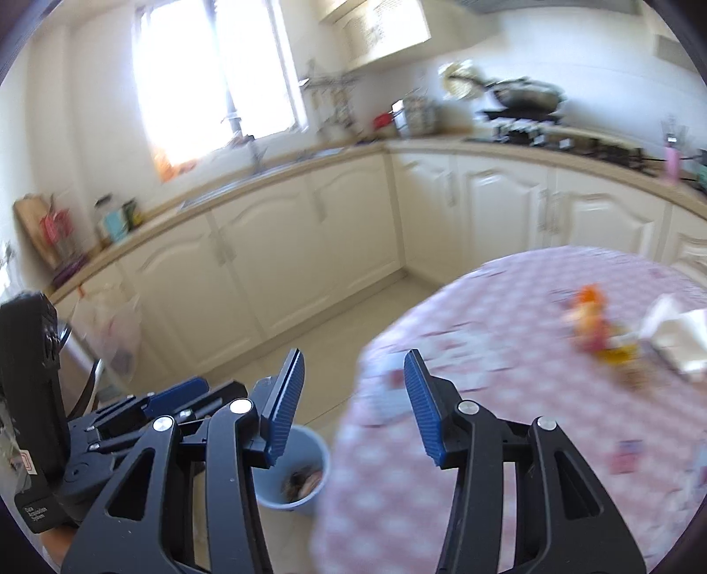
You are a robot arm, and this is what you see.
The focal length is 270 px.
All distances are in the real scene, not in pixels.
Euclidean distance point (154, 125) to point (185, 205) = 63 cm
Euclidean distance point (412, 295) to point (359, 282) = 30 cm
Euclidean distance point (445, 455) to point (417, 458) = 11 cm
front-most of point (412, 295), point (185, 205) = point (185, 205)
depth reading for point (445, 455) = 6 cm
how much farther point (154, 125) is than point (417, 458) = 87 cm
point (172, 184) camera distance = 122 cm
